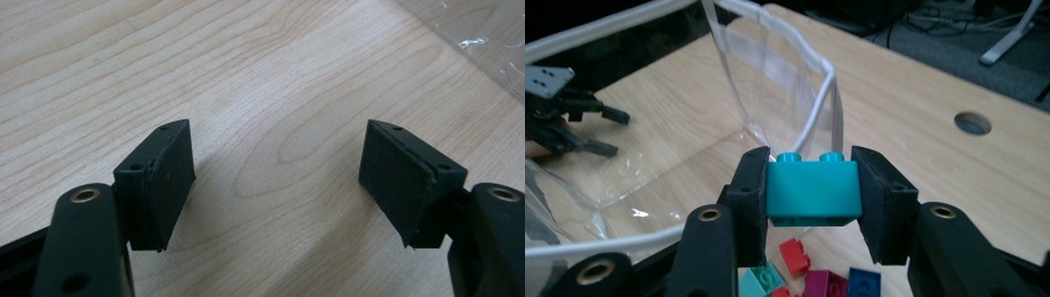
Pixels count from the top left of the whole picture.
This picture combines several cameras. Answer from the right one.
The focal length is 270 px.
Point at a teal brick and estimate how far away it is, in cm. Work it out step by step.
Location: (812, 185)
Endpoints: (813, 161), (813, 225)
Span in the image = 225 − 161 = 64 px
True span ≈ 2.2 cm
Depth = focal length × true span / span in the image = 270 × 2.2 / 64 = 9.3 cm
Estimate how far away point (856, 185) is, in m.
0.092
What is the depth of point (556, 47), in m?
0.226
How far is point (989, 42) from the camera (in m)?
1.559
